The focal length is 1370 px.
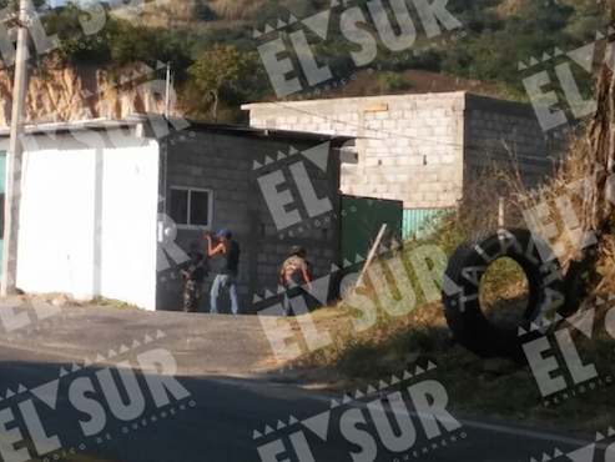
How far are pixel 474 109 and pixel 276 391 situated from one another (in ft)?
69.1

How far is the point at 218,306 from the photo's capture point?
80.6 ft

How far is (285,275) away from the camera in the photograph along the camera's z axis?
899 inches

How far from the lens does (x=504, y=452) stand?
35.4 feet

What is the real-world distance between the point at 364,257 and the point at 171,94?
65.3 feet

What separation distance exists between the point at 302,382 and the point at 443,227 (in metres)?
5.24

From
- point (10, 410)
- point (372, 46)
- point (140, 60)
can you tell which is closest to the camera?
point (10, 410)

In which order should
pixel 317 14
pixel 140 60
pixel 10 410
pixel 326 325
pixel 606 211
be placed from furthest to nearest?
pixel 317 14
pixel 140 60
pixel 326 325
pixel 606 211
pixel 10 410

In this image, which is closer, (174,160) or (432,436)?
(432,436)

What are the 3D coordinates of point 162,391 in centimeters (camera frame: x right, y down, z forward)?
(-143, 158, 1345)

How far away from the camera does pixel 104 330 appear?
1986 centimetres

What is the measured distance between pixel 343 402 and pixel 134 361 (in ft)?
13.3

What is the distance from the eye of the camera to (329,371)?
15629 mm

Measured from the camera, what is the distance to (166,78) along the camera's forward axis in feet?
139

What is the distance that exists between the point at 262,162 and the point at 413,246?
7.60m

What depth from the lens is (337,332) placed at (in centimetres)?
1727

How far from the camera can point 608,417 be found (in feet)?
40.3

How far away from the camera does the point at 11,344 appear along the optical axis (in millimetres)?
18334

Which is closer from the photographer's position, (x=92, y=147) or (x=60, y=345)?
(x=60, y=345)

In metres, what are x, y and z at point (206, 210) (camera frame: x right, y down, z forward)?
(-1.92, -0.39, 25.89)

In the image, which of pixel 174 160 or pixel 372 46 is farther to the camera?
pixel 372 46

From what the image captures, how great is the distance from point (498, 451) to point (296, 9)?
64589 millimetres

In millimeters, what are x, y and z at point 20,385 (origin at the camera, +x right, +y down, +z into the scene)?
(-2719, 1460, 12910)
